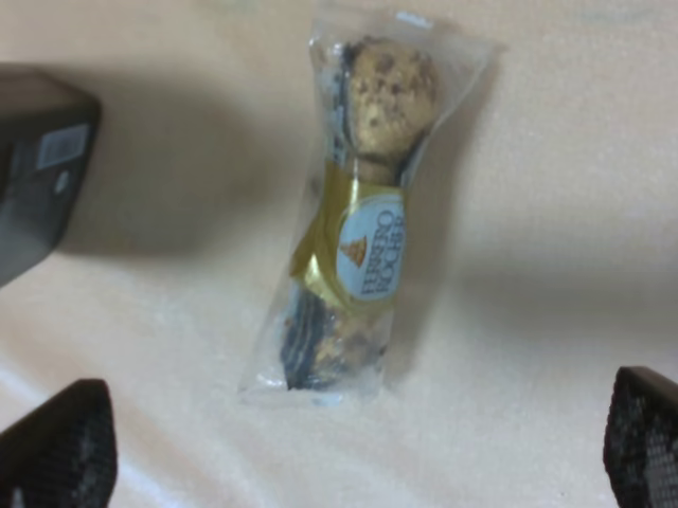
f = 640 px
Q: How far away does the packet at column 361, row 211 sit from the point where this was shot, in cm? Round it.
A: 19 centimeters
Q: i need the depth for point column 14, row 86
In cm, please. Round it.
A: 19 centimeters
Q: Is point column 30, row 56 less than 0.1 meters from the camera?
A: No
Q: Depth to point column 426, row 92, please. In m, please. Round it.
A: 0.19 meters
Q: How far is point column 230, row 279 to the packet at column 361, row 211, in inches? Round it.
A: 3 inches
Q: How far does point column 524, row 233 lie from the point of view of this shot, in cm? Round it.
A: 23 centimeters
